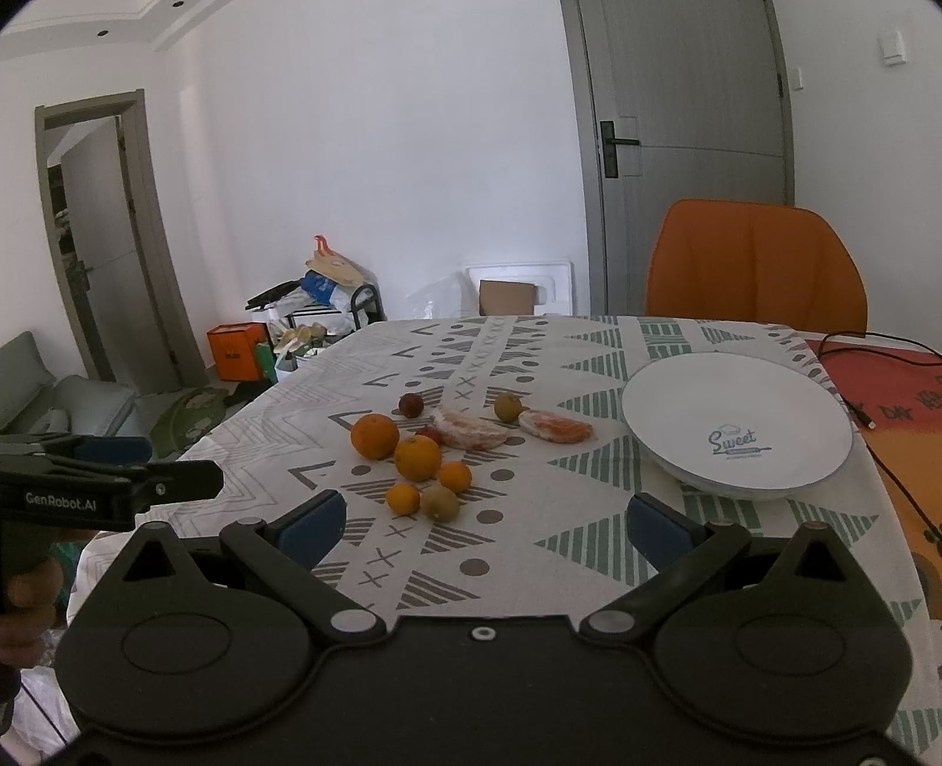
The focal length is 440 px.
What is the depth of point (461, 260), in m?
1.859
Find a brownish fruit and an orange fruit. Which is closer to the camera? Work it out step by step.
Brownish fruit: pixel (440, 504), depth ≈ 29.5 cm
Orange fruit: pixel (374, 435), depth ≈ 36.6 cm
Depths: 29.5 < 36.6
Answer: brownish fruit
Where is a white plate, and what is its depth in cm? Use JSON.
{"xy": [737, 426], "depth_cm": 33.9}
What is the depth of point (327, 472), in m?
0.370
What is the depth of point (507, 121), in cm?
151.4
